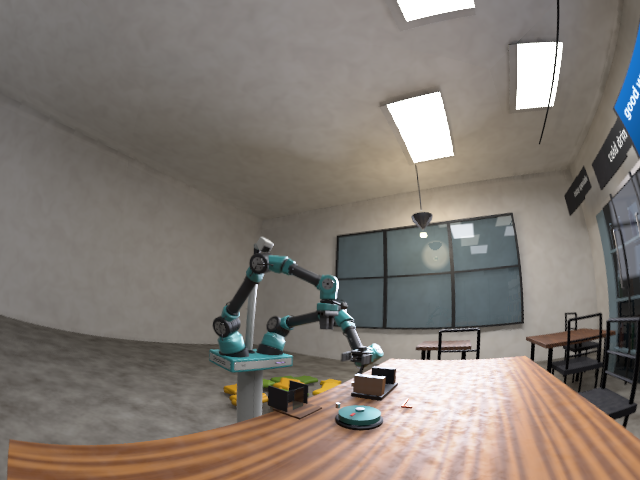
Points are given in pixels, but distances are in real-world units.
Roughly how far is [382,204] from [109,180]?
254.61 inches

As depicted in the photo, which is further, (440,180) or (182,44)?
(440,180)

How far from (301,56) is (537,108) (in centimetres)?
360.1

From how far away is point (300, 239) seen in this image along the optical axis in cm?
713.9

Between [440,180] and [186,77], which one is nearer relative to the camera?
[186,77]

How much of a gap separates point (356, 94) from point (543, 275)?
15.913 ft

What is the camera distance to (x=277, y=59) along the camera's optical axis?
256.1 cm

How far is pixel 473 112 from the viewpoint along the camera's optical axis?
3024 mm

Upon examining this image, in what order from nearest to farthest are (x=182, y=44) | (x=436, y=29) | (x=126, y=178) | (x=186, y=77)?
1. (x=436, y=29)
2. (x=182, y=44)
3. (x=186, y=77)
4. (x=126, y=178)

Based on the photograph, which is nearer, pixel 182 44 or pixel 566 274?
pixel 182 44

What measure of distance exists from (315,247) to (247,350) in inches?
214.28

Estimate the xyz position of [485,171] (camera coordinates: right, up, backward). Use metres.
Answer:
(3.555, 1.472, -4.455)

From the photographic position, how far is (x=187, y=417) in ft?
5.43

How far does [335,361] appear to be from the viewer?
528.9 cm

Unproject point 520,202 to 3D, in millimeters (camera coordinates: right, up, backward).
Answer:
(4340, 812, -4192)

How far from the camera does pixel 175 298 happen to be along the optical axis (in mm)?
5249

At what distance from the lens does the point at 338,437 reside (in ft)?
1.81

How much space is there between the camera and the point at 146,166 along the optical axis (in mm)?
4827

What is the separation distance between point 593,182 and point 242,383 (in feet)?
20.30

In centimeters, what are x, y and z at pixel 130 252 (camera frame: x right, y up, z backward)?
(-413.8, -27.3, -440.3)

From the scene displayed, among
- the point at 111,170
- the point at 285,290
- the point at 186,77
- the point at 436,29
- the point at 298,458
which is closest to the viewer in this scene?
the point at 298,458

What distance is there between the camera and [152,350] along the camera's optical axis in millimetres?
3759

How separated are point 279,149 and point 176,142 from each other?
210.5 cm
